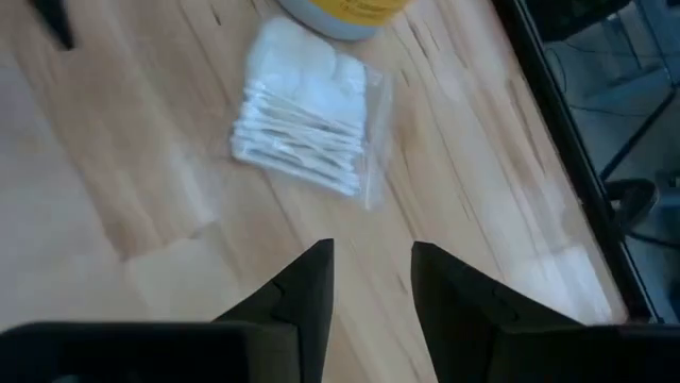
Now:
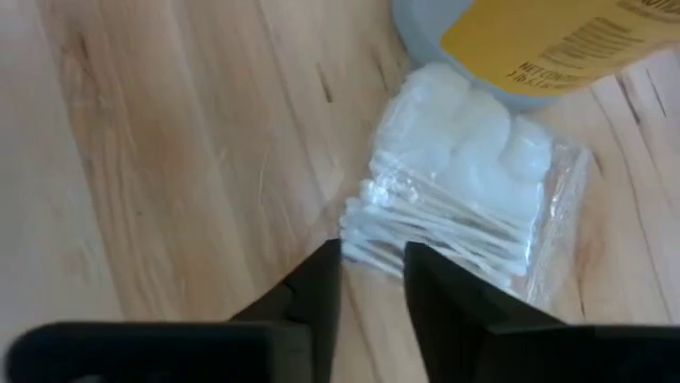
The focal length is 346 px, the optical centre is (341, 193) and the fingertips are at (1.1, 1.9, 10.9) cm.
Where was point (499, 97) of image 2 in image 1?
[329, 34]
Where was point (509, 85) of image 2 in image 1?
[341, 14]
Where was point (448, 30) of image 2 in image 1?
out of view
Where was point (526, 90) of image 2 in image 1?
[352, 19]
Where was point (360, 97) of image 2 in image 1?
[241, 23]
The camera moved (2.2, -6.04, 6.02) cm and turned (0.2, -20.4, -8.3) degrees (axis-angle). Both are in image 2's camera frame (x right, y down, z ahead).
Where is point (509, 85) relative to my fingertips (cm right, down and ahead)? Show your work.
Match in image 1: (341, 14)
Lens distortion: small
Without the rotation = (341, 14) rotated by (-0.2, 20.4, 8.3) degrees = (498, 12)
Shift in y = 12 - 85 = -73 px
Pixels from centre = 12 - 193 = -181 px
Depth = (focal length * move down - pixels from centre * move ahead) / shift = (346 * (-6.04) - (-181) * 6.02) / (-73) = (-2089.84 - (-1089.62)) / (-73) = -1000.22 / (-73) = 13.7 cm
Right of the camera = (x - centre x) * depth / focal length = (509 - 341) * 13.7 / 346 = 6.7 cm
Down from the camera = (y - centre y) * depth / focal length = (85 - 193) * 13.7 / 346 = -4.3 cm
Offset = (right, down, depth) - fingertips = (6.7, -4.3, 13.7) - (1.1, 1.9, 10.9) = (5.6, -6.2, 2.8) cm
Between the fingers? no
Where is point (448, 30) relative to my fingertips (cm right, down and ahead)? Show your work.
Match in image 1: out of view, so can't triangulate
Depth by eye ≈ 12.8 cm
Right of the camera = (x - centre x) * depth / focal length = (448 - 341) * 12.8 / 346 = 4.0 cm
Down from the camera = (y - centre y) * depth / focal length = (30 - 193) * 12.8 / 346 = -6.0 cm
Offset = (right, down, depth) - fingertips = (4.0, -6.0, 12.8) - (1.1, 1.9, 10.9) = (2.9, -7.9, 1.9) cm
Between the fingers? no
